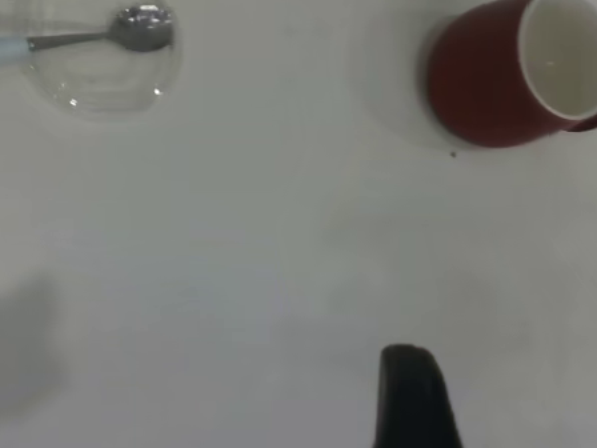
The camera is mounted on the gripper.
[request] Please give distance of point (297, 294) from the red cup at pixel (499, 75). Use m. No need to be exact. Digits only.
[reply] 0.17
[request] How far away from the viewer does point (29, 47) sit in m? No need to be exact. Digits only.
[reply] 0.42
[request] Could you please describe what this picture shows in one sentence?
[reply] A pale surface seen from above holds a dark red mug with a white interior at the top right and a clear glass dish with a metal spoon at the top left, while a dark gripper finger shows at the bottom edge.
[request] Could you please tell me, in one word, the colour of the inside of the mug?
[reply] White
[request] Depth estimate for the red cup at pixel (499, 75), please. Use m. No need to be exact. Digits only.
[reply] 0.48
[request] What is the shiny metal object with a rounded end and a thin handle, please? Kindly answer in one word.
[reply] Spoon
